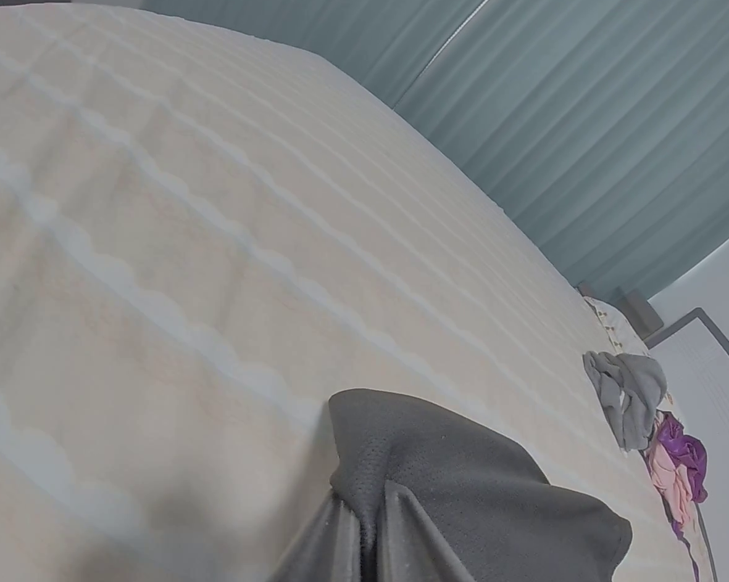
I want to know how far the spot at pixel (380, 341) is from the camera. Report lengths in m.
0.206 m
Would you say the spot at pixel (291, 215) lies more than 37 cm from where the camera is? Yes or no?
no
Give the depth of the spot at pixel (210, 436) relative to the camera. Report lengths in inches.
4.2 in
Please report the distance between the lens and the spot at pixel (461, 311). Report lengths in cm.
31.2 cm
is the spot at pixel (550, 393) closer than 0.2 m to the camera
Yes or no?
no
